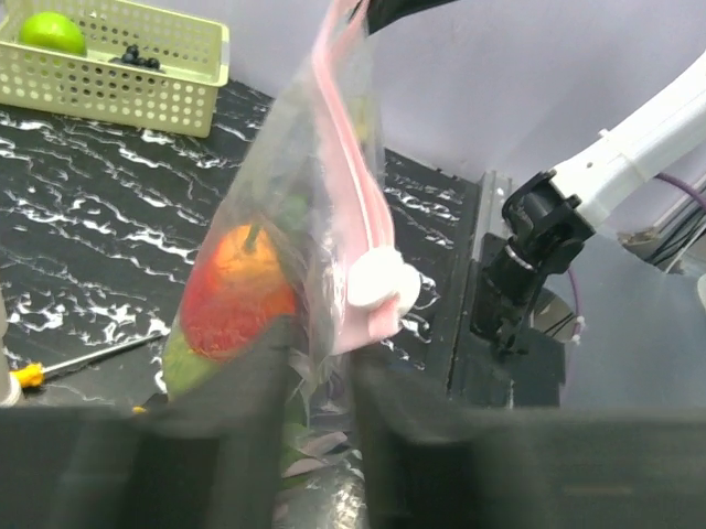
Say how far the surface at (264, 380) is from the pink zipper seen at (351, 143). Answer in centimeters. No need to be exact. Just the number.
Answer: 7
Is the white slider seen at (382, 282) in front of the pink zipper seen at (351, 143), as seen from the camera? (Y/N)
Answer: Y
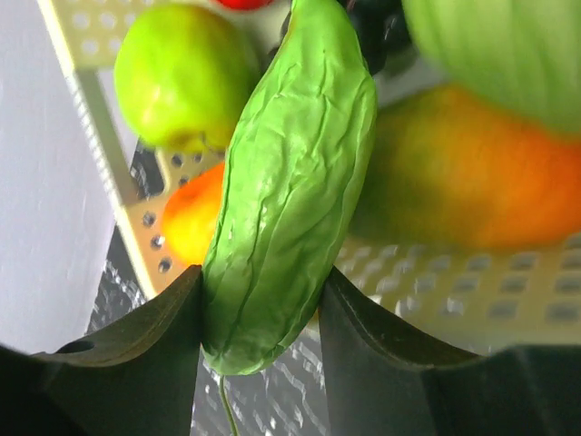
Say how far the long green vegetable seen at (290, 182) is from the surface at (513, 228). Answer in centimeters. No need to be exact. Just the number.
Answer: 9
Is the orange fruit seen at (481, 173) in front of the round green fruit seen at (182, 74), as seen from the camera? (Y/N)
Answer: Y
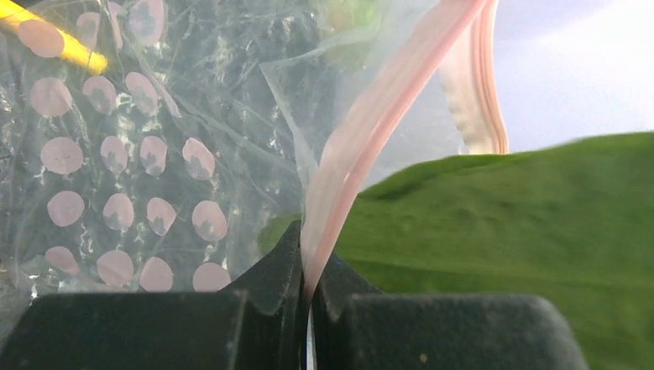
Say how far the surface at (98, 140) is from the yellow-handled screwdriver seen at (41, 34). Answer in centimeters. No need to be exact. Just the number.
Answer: 10
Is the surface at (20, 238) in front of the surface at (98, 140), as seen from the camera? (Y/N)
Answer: Y
